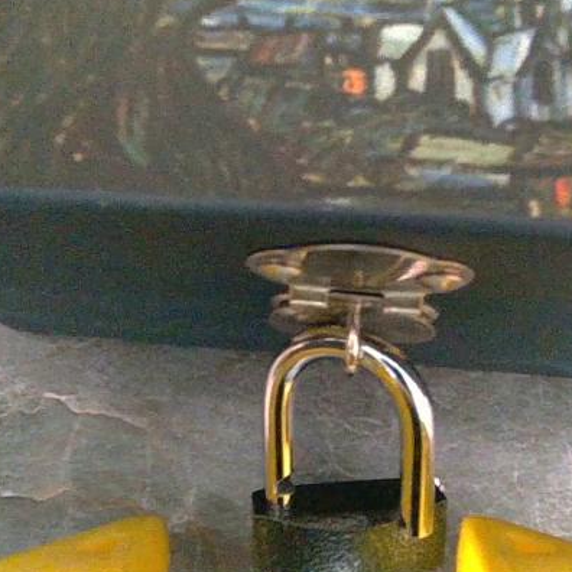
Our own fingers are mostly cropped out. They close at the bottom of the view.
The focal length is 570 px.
Operator: How far is the padlock at (347, 552) from the end effector fingertips?
Robot: 15 mm
